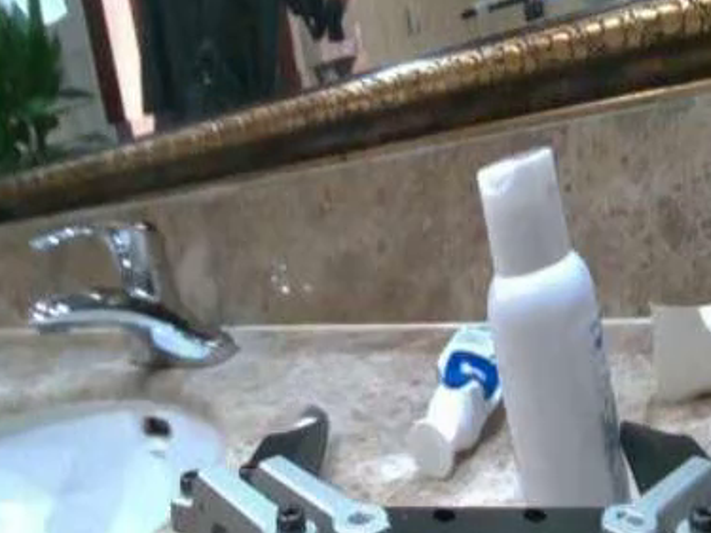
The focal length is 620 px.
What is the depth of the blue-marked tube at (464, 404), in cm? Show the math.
Real span ~ 3.7 cm
Opposite edges: (433, 391), (491, 415)
Span in the image = sqrt((491 - 433)**2 + (415 - 391)**2) = 63 px
Depth = focal length * real span / span in the image = 620 * 3.7 / 63 = 36.4 cm
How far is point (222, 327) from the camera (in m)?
0.709
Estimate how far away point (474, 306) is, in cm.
54.6
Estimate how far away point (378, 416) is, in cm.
44.1
